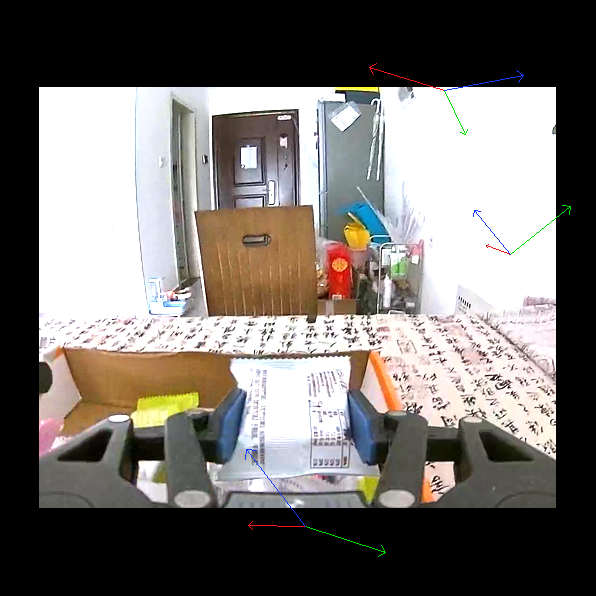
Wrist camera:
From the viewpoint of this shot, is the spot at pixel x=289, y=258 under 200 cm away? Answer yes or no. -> yes
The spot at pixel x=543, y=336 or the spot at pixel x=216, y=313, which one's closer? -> The spot at pixel x=543, y=336 is the nearer one.
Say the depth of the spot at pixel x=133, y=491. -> It's roughly 5.2 cm from the lens.
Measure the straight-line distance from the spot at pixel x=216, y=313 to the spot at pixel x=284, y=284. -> It comes to 23.8 cm.
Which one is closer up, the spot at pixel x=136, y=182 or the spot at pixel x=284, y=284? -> It's the spot at pixel x=284, y=284.
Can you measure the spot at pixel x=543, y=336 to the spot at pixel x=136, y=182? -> They're about 275.3 cm apart.
